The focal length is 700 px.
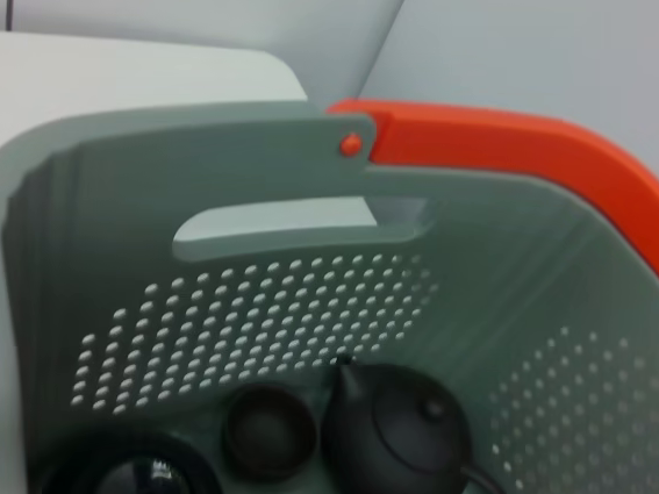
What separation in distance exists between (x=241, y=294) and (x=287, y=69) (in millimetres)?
365

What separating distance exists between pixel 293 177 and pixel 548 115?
311 millimetres

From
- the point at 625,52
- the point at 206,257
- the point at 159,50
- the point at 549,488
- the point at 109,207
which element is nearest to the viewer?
the point at 109,207

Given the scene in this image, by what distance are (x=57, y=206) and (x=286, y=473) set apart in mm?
189

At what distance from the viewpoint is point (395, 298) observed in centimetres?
34.4

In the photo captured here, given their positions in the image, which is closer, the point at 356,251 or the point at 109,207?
the point at 109,207

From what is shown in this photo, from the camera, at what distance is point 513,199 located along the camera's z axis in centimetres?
30.4

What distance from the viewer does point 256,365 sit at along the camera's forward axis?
342 millimetres

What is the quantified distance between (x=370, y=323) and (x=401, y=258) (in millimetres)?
50

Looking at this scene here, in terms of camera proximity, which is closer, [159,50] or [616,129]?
[616,129]

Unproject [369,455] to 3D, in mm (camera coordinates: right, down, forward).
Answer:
(19, 98, 331)

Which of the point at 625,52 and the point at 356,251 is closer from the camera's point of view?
the point at 356,251

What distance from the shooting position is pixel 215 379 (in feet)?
1.097

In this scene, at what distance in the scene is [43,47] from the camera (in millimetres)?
514

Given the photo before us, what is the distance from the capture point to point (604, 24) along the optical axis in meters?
0.463

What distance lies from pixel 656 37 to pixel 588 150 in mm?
200

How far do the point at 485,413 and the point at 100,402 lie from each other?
0.196m

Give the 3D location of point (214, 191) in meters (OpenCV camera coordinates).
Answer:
(-0.038, -0.018, 0.234)

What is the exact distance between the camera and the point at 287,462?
340mm

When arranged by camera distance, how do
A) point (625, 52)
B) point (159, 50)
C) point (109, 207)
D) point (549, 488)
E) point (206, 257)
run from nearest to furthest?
1. point (109, 207)
2. point (206, 257)
3. point (549, 488)
4. point (625, 52)
5. point (159, 50)

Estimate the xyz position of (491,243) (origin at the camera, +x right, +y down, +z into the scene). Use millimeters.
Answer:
(76, -2, 328)

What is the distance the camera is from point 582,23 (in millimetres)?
474

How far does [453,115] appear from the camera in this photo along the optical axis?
10.44 inches
